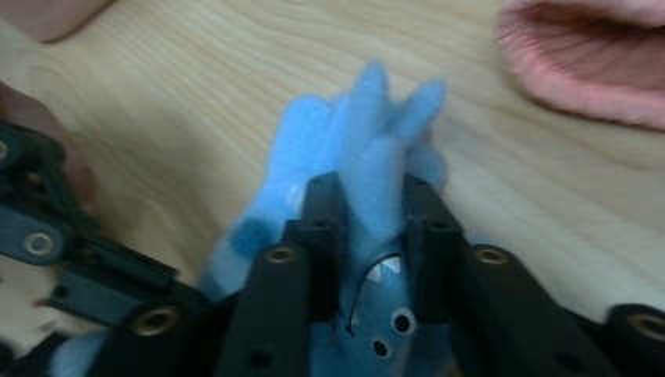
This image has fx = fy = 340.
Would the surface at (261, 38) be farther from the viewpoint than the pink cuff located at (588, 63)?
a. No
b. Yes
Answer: b
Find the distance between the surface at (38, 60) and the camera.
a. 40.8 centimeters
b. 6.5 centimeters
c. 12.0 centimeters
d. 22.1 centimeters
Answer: d
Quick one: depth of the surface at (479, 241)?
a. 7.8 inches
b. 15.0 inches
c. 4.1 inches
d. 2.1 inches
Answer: c
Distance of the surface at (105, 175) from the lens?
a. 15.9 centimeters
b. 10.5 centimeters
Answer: a
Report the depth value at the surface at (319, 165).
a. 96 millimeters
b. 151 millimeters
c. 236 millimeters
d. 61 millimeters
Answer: a
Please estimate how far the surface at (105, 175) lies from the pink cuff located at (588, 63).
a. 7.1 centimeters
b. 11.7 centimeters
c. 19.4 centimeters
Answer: c
